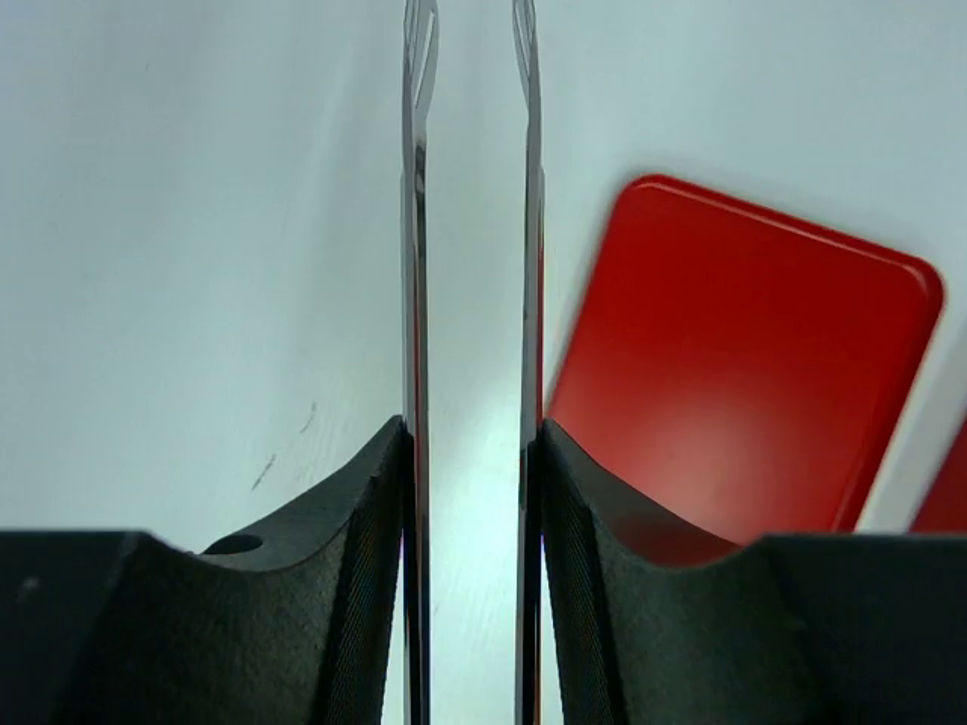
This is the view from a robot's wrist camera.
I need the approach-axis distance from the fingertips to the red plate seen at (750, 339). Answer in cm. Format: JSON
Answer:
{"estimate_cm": 13.7}
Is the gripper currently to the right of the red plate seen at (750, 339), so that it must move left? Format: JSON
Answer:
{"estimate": false}
